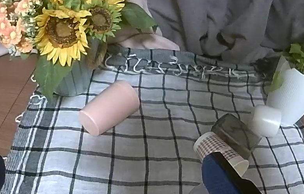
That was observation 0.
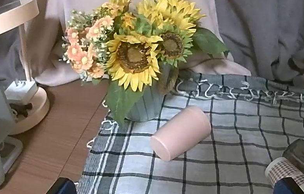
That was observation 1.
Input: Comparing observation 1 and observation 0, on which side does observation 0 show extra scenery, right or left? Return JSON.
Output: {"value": "right"}
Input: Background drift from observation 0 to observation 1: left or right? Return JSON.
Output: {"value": "right"}
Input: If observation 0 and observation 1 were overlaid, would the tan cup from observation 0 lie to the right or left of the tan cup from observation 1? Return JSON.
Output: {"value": "left"}
